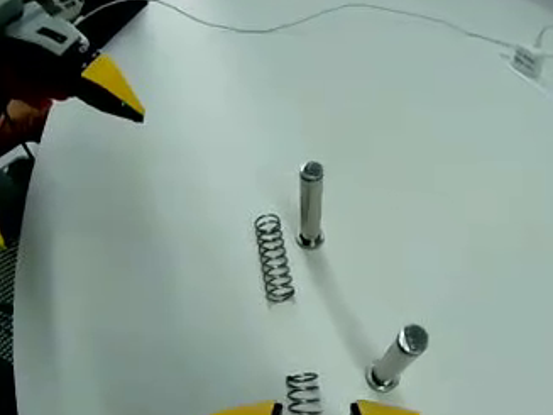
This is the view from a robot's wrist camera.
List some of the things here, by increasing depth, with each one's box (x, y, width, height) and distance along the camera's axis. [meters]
1. silver metal pin: [365, 324, 65, 69], 0.151 m
2. silver metal pin: [298, 161, 27, 88], 0.169 m
3. metal spring: [254, 213, 42, 90], 0.215 m
4. white power adapter: [511, 44, 34, 36], 0.367 m

